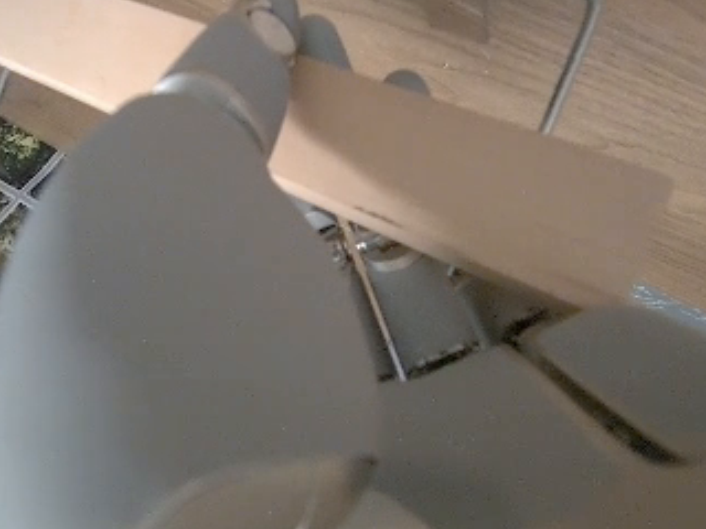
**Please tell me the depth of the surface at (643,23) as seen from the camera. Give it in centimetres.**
Approx. 24 cm

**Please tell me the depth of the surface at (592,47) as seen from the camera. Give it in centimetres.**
Approx. 25 cm

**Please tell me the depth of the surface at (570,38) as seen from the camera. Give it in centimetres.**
Approx. 25 cm

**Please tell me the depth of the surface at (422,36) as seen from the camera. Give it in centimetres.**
Approx. 28 cm

